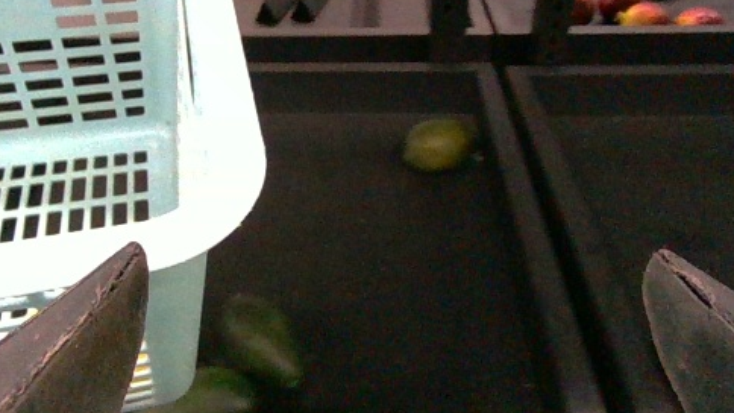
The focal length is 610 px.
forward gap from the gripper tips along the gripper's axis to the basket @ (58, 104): 30.0 cm
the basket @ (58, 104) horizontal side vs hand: left
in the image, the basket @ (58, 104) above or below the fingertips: above
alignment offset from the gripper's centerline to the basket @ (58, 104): 21.2 cm left, then 12.5 cm down
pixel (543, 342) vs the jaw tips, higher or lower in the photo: lower
